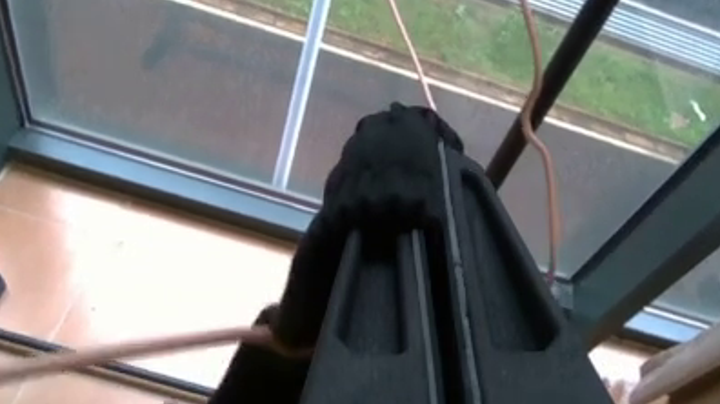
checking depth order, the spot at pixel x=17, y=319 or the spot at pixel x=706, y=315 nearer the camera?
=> the spot at pixel x=17, y=319
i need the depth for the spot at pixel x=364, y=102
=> around 4.1 ft
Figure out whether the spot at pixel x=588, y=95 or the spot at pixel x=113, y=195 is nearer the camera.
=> the spot at pixel x=588, y=95
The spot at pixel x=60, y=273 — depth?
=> around 4.3 ft
